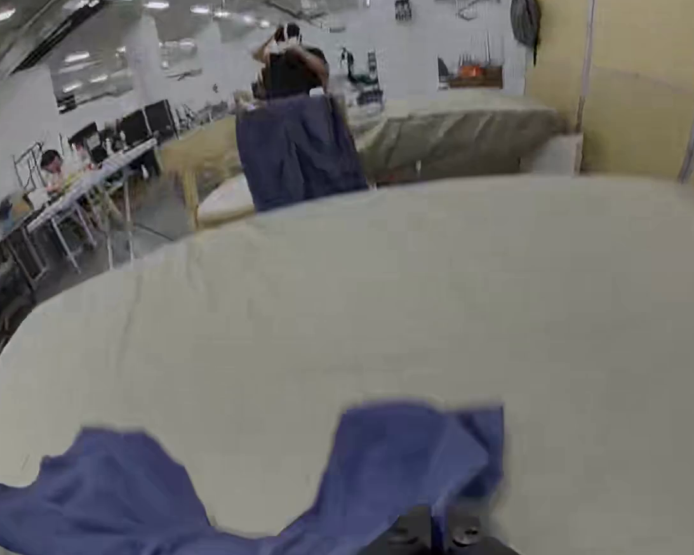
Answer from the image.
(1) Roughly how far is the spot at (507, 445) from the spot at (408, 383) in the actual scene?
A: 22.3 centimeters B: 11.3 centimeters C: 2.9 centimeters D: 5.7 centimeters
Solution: B
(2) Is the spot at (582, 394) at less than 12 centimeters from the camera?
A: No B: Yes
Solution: A
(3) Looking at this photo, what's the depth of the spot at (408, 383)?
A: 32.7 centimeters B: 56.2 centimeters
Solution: A
